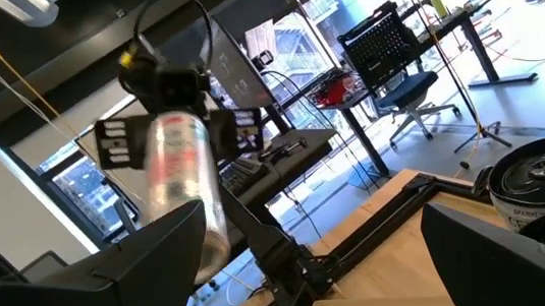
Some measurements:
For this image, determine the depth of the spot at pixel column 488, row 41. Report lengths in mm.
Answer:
3387 mm.
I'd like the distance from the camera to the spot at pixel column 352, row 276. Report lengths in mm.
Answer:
648 mm.
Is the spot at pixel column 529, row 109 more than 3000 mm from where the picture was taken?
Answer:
No.
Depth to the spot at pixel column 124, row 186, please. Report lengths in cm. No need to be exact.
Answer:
292 cm.
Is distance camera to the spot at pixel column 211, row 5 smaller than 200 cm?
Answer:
No.
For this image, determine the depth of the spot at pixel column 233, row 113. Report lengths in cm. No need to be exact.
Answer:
38 cm.
